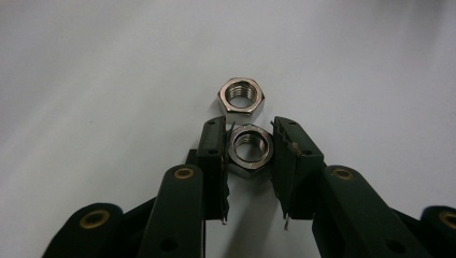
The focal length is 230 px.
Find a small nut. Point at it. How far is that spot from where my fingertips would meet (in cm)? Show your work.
Where the fingertips would meet: at (247, 144), depth ≈ 11.4 cm
Small nut: at (242, 88), depth ≈ 10.9 cm
Forward = object depth - fingertip depth = 10.9 - 11.4 = -0.5 cm
Right of the fingertips ≈ -0.3 cm
Down from the fingertips ≈ -2.6 cm
Distance = √(forward² + right² + down²) = √((-0.5)² + (-0.3)² + (-2.6)²) = 2.7 cm
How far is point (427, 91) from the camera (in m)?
0.13
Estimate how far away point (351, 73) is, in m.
0.13
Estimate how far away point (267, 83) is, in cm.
13.1
